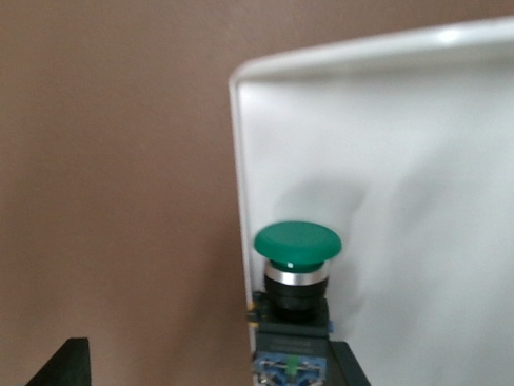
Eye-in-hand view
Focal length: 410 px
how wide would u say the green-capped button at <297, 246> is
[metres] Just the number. 0.035
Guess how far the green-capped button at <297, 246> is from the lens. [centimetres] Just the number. 16.7
